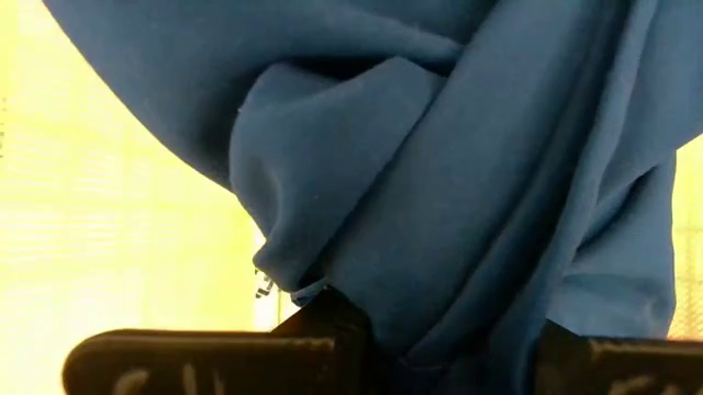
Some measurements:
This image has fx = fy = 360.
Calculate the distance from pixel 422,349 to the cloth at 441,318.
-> 0.7 cm
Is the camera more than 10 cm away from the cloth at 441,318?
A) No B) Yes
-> A) No
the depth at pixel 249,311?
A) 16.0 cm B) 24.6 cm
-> B) 24.6 cm
